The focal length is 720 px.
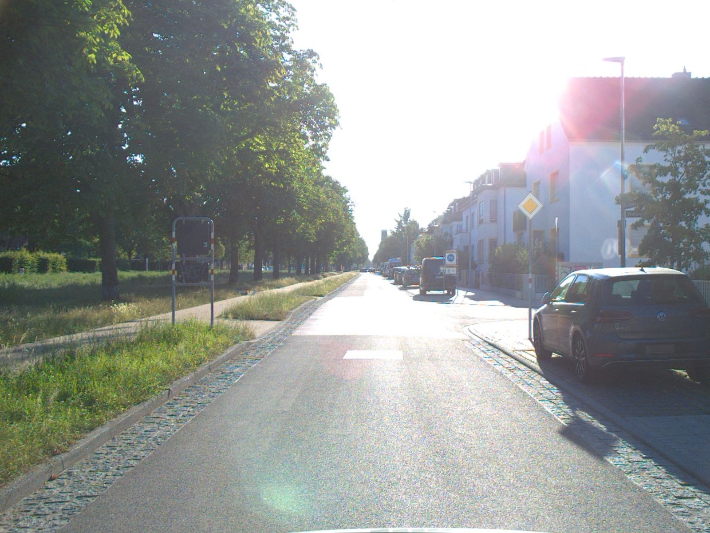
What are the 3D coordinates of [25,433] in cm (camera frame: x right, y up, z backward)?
(-246, -119, -549)

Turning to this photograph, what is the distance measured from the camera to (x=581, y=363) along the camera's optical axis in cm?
945

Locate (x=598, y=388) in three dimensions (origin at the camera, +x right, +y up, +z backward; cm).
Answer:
(303, -145, -881)

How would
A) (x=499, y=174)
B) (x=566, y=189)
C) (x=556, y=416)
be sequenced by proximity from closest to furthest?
(x=556, y=416) → (x=566, y=189) → (x=499, y=174)

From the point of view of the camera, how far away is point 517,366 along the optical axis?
36.1 feet

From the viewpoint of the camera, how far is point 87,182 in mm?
22381

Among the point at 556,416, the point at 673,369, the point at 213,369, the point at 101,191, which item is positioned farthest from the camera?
the point at 101,191

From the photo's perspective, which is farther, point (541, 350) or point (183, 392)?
point (541, 350)

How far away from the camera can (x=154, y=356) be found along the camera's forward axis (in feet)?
29.8

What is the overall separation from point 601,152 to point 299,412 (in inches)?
1253

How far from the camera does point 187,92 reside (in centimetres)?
1979

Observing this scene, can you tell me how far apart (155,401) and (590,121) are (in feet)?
111

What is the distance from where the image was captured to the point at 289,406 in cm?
763

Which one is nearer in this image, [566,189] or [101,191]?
[101,191]

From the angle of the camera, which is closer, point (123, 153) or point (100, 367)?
point (100, 367)

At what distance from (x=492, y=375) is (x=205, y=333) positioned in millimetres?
5284

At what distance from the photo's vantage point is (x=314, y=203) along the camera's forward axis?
170ft

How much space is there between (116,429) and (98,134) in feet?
52.1

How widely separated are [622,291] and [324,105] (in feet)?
74.3

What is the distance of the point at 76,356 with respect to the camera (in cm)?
854

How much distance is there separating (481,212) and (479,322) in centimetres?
3819

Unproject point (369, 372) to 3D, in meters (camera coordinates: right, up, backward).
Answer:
(0.19, -1.36, -9.60)

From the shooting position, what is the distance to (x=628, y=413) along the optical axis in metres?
7.27
